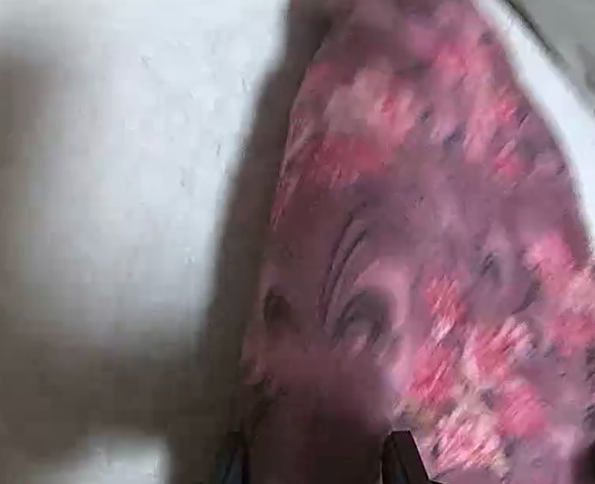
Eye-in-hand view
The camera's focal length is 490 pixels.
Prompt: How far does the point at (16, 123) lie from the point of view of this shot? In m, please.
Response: About 0.119 m.

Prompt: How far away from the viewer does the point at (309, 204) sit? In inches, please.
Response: Somewhere near 5.6 in.

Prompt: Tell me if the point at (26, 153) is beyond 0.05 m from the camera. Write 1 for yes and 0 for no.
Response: 1

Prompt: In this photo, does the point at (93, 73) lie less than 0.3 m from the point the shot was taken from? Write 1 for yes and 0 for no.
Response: 1

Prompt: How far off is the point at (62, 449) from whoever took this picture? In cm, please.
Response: The point at (62, 449) sits about 10.4 cm away.

